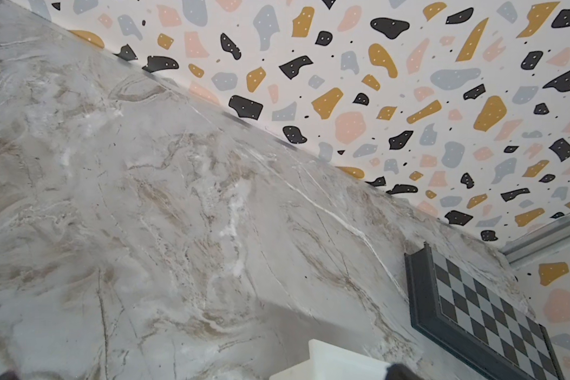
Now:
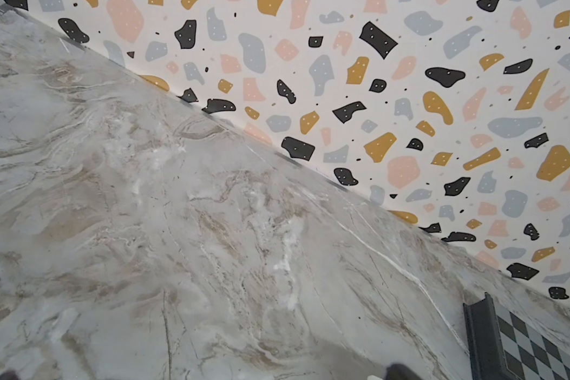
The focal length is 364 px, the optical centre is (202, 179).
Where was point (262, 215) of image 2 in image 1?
[207, 179]
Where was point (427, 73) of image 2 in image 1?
[373, 24]
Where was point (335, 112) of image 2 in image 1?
[282, 67]
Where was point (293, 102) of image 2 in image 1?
[238, 58]
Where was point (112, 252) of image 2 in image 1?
[38, 232]
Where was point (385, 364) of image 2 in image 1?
[330, 320]
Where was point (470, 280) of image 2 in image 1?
[411, 230]
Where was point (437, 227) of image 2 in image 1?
[382, 181]
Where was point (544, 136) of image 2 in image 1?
[482, 87]
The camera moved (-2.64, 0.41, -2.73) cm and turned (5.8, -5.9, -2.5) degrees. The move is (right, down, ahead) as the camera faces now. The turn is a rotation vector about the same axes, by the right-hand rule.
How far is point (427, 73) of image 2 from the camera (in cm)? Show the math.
Match in image 1: (373, 24)
Lens distortion: small, but non-square pixels can throw off triangulation
Depth by eye ≈ 50.3 cm
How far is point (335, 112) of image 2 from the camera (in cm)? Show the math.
Match in image 1: (282, 67)
Lens distortion: small, but non-square pixels can throw off triangulation
Depth by eye ≈ 56.4 cm
